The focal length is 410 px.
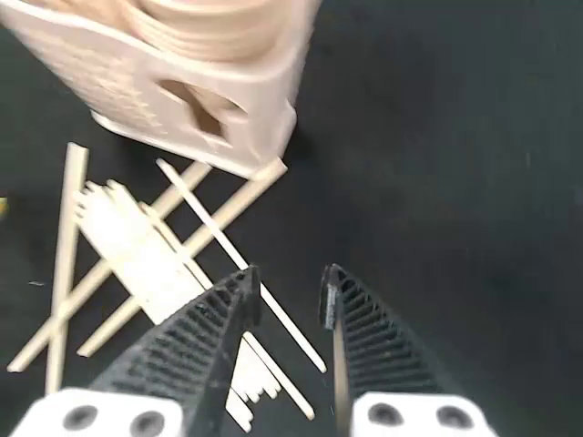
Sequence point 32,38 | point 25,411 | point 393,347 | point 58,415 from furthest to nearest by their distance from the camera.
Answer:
point 25,411
point 32,38
point 393,347
point 58,415

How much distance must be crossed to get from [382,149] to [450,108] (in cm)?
6.4

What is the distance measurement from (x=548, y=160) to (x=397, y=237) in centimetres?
13.4

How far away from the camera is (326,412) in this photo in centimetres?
29.0

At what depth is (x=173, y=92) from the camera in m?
0.213

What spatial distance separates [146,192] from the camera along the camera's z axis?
30.4 centimetres

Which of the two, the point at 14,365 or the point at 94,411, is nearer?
the point at 94,411

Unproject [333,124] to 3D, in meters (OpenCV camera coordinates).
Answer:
(0.037, -0.068, 0.318)

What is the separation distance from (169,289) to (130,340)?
0.043 metres

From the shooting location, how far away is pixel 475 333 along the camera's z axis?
302mm

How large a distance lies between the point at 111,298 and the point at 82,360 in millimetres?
46

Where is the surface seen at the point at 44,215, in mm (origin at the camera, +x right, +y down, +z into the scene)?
(-174, 2, 299)

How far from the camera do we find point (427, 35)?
0.330 metres

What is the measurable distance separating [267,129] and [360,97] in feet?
0.371

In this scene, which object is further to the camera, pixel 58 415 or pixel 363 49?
pixel 363 49

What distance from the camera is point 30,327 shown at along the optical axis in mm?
289

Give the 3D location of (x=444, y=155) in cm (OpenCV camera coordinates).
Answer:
(12.1, -4.4, 31.8)

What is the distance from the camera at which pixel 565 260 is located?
311 millimetres

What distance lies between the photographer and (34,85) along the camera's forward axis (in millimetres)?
310

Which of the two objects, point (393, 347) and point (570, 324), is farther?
point (570, 324)

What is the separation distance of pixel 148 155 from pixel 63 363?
0.157 meters

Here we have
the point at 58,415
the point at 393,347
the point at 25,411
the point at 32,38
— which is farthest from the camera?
the point at 25,411

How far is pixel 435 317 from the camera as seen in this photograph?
30.2 cm
